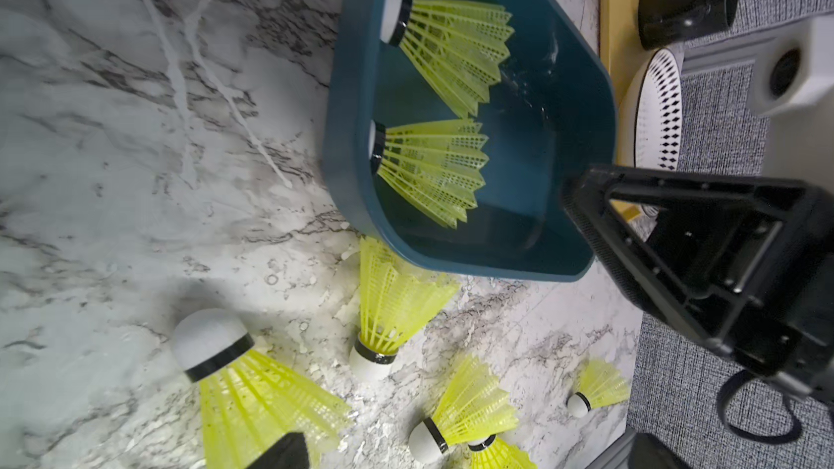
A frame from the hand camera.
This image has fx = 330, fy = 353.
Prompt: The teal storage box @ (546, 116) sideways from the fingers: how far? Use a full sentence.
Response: I need to move sideways to line up with the teal storage box @ (546, 116), and the move is 8.1cm right.

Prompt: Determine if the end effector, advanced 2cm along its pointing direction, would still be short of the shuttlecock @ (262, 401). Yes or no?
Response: yes

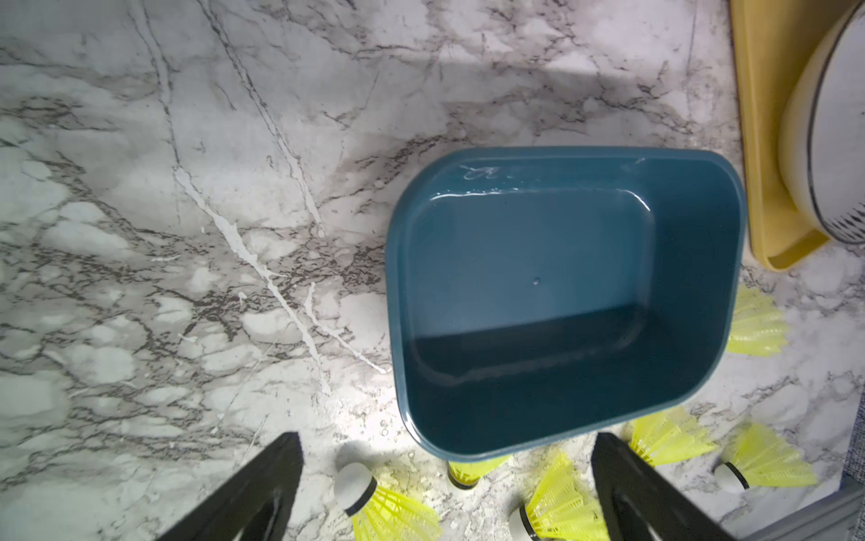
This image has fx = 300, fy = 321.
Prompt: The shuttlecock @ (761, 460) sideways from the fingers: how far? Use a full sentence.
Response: I need to move sideways to line up with the shuttlecock @ (761, 460), and the move is 35.2cm right.

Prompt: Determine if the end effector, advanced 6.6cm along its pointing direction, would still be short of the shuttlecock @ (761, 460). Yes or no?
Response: yes

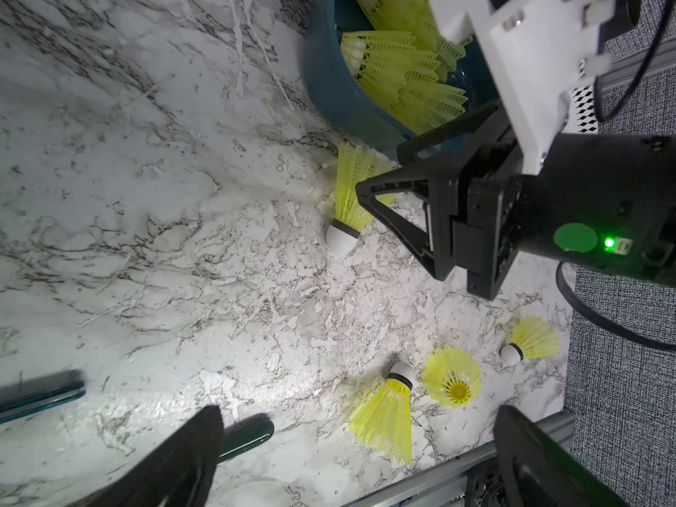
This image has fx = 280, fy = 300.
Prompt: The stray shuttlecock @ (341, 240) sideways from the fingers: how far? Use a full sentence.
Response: I need to move sideways to line up with the stray shuttlecock @ (341, 240), and the move is 0.9cm left.

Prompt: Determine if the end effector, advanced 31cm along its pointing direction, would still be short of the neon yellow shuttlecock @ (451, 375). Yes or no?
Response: no

